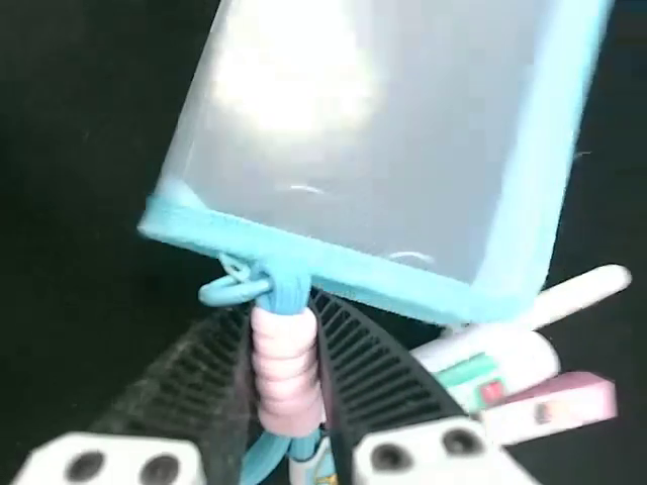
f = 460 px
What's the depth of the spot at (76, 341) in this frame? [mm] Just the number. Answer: 167
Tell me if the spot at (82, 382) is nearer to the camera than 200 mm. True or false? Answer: True
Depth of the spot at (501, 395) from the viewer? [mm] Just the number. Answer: 191
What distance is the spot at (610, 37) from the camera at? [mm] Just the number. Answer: 190
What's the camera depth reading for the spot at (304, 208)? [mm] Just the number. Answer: 170
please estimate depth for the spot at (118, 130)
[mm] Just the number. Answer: 162
